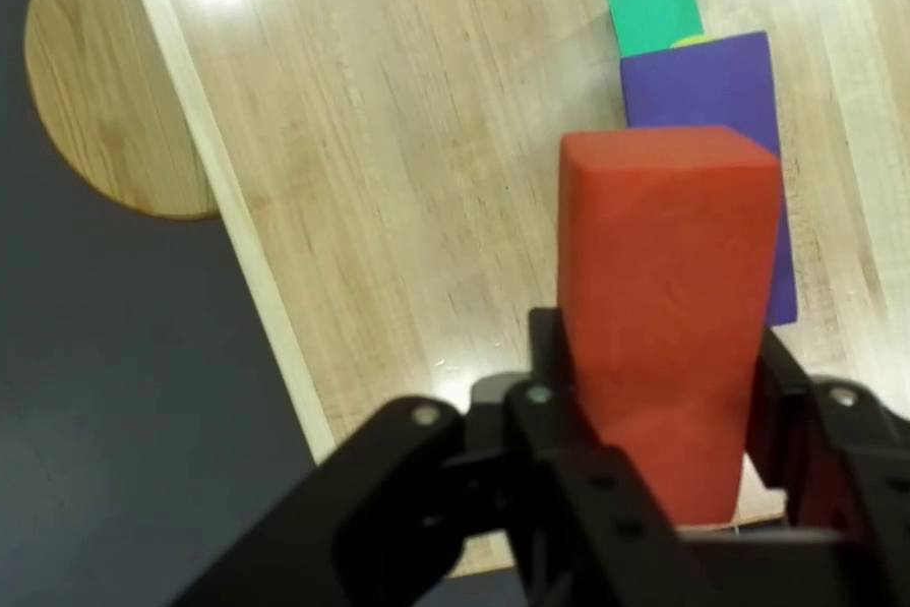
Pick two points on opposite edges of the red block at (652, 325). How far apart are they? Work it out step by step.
True size ≈ 3.7 cm
Opposite edges: (564, 324), (764, 328)
Size in the image = √((764 − 564)² + (328 − 324)²) = 200 px
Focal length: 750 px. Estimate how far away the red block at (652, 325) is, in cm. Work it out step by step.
Depth = focal length × true size ÷ size in the image = 750 × 3.7 ÷ 200 = 13.9 cm
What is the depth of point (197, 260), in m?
1.617
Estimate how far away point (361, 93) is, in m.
0.439
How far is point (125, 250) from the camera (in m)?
1.646
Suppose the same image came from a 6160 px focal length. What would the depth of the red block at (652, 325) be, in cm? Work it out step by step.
Depth = focal length × true size ÷ size in the image = 6160 × 3.7 ÷ 200 = 114.0 cm
